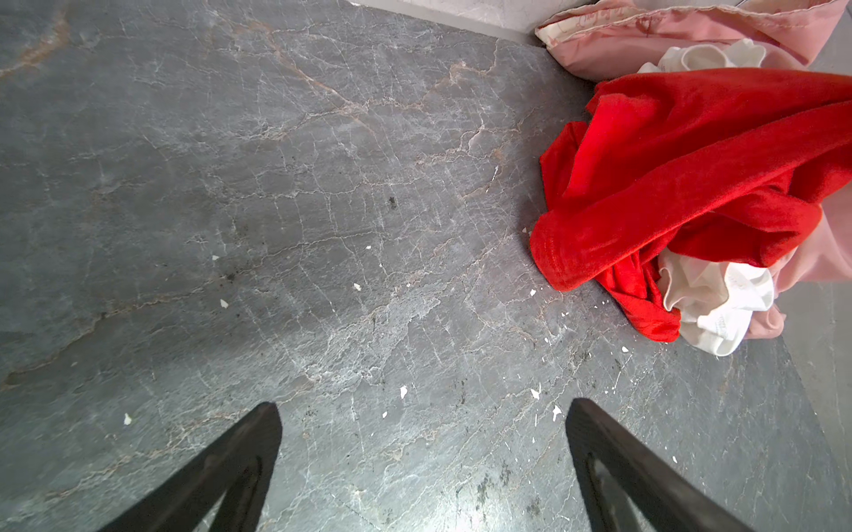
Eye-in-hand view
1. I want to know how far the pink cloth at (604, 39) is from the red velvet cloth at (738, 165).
24.7 cm
